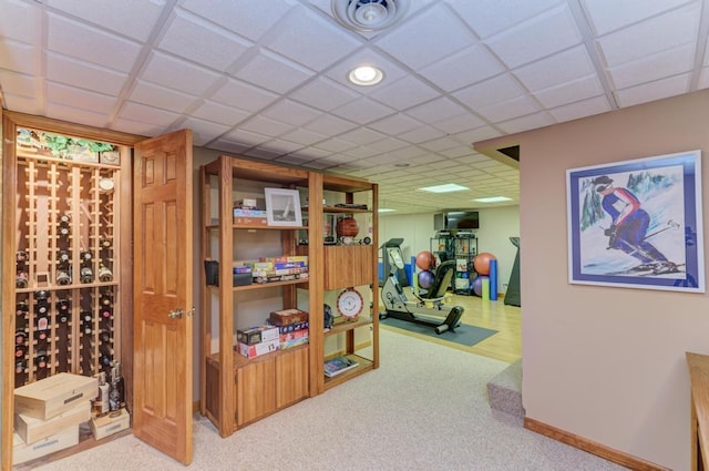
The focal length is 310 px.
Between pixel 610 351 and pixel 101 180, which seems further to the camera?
pixel 101 180

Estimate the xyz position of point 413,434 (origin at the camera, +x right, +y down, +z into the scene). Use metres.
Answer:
(0.46, 1.55, 2.42)

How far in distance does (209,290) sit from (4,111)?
1.76 m

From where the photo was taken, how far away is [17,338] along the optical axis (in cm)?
259

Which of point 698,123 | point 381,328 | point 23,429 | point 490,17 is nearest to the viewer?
point 490,17

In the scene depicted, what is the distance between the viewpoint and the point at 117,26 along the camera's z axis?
1.19 m

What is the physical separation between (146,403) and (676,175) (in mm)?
3915

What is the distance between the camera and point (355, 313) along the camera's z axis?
3607 mm

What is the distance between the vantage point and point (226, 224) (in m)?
2.48

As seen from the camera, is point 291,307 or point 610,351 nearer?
point 610,351

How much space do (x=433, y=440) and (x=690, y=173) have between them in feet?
7.88

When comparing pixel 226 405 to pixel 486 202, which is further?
pixel 486 202

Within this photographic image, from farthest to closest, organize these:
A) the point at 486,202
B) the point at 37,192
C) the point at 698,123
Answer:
1. the point at 486,202
2. the point at 37,192
3. the point at 698,123

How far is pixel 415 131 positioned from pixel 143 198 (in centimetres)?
221

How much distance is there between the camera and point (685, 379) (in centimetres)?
187

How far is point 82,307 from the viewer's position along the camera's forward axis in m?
2.91

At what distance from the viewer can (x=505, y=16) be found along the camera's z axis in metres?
1.17

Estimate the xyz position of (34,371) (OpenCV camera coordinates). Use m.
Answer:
(-2.76, 1.18, 2.70)

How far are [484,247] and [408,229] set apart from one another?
8.33 feet

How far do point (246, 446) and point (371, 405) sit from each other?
111 cm

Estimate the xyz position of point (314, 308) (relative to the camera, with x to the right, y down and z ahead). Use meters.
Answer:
(-0.40, 0.72, 3.06)

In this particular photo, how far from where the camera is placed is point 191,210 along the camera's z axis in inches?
85.6

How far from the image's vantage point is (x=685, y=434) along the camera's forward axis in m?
1.87
